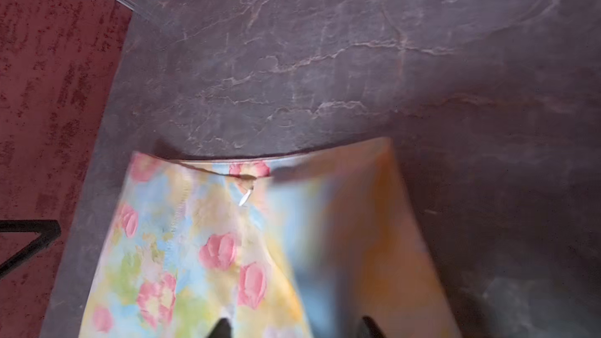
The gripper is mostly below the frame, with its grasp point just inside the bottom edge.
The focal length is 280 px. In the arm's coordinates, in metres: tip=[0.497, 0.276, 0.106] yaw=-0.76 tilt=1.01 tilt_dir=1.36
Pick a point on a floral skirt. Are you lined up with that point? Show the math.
Floral skirt: pixel (209, 246)
Where the gripper would land if lowered vertically: (381, 313)
Error right in the image ≈ -0.133 m
Error up in the image ≈ 0.042 m
Image right, in the arm's axes = (cos(yaw), sin(yaw)) = (cos(-0.76), sin(-0.76)) = (0.725, -0.689)
Image up, in the arm's axes = (-sin(yaw), cos(yaw)) = (0.689, 0.725)
Move = error right · image right + error up · image up = -0.133 · (0.725, -0.689) + 0.042 · (0.689, 0.725) = (-0.067, 0.122) m
Goal = tip + move = (0.497, 0.276) + (-0.067, 0.122) = (0.430, 0.398) m
Distance to move = √((-0.067)² + 0.122²) = 0.139 m
Lined up (within 0.02 m)? 0.139 ≥ 0.02, so no
